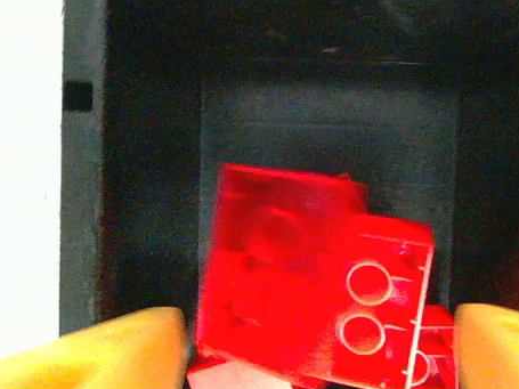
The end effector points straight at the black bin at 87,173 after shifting 5.1 centimetres left and 2.8 centimetres up.
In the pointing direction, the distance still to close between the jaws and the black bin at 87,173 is 1.6 centimetres.
